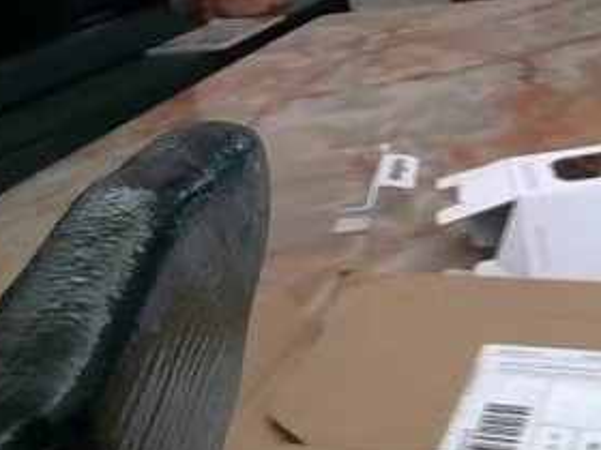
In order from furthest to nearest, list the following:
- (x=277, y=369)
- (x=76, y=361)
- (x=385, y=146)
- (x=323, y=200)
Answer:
1. (x=385, y=146)
2. (x=323, y=200)
3. (x=277, y=369)
4. (x=76, y=361)

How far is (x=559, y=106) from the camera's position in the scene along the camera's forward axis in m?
0.592

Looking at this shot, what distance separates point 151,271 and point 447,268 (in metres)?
0.347

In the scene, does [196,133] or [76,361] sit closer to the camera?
[76,361]

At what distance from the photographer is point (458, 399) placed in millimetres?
294

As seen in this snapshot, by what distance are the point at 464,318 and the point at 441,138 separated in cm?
26.1

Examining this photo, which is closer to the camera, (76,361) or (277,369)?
(76,361)

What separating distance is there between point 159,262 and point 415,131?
547mm

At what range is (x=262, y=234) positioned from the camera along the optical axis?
10.2 cm

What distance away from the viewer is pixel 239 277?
0.298 ft

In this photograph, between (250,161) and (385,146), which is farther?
(385,146)

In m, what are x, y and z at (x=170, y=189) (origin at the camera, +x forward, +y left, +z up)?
(0.078, 0.011, 0.003)

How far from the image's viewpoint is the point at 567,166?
0.410 metres

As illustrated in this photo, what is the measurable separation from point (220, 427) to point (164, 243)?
2.2cm

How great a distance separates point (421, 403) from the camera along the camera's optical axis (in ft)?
0.979

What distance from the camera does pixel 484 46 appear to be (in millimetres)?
794

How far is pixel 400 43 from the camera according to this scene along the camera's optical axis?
86.8 cm

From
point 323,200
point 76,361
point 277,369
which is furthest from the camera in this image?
point 323,200

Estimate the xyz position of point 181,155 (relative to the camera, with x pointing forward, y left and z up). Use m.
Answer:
(0.085, 0.011, 0.007)

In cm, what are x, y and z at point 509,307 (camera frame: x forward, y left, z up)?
(33.5, -8.2, -3.3)

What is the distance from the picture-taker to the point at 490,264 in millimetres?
377

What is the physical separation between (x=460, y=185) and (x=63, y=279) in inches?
14.82

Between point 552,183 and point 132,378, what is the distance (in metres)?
0.357
